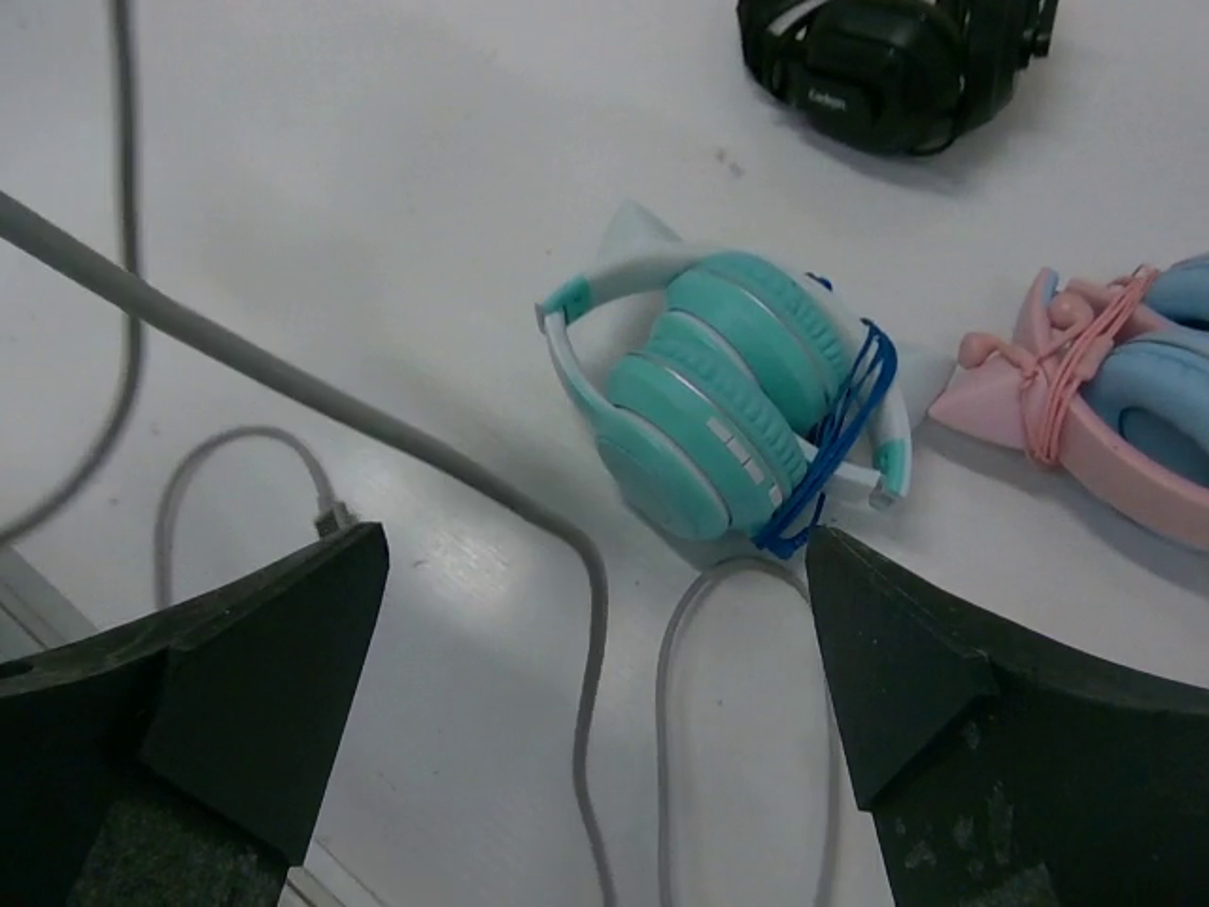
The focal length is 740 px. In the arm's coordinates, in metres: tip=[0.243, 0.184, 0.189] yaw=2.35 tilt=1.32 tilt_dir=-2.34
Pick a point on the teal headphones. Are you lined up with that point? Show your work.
Teal headphones: at (703, 416)
Spot straight below the gripper: (649, 679)
Offset right in the picture ≈ 0.025 m
Offset up in the picture ≈ 0.081 m
Picture right, in the arm's axes = (cos(yaw), sin(yaw)) = (cos(2.35), sin(2.35)) = (-0.703, 0.711)
Picture up, in the arm's axes = (-sin(yaw), cos(yaw)) = (-0.711, -0.703)
Move = offset right × picture right + offset up × picture up = 0.025 × (-0.703, 0.711) + 0.081 × (-0.711, -0.703) = (-0.075, -0.039) m
Goal = tip + move = (0.243, 0.184) + (-0.075, -0.039) = (0.168, 0.145) m
Distance to move = √((-0.075)² + (-0.039)²) = 0.085 m
Lined up (within 0.02 m)? 0.085 ≥ 0.02, so no
